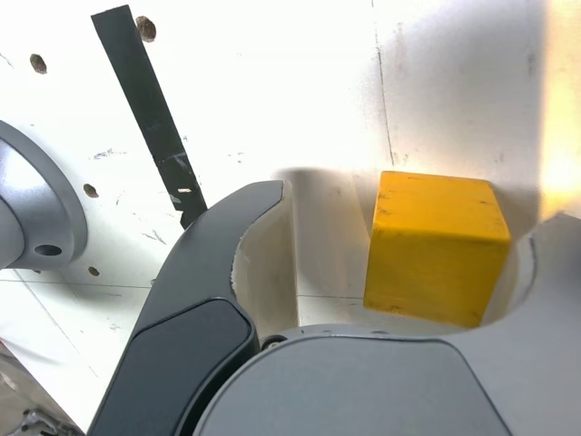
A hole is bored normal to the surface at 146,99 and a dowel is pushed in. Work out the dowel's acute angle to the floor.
90 degrees
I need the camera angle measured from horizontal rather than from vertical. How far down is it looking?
53 degrees
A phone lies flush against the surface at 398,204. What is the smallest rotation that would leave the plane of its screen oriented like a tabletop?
88 degrees
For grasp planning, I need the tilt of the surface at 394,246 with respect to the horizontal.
2 degrees
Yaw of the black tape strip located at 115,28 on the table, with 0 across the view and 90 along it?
76 degrees
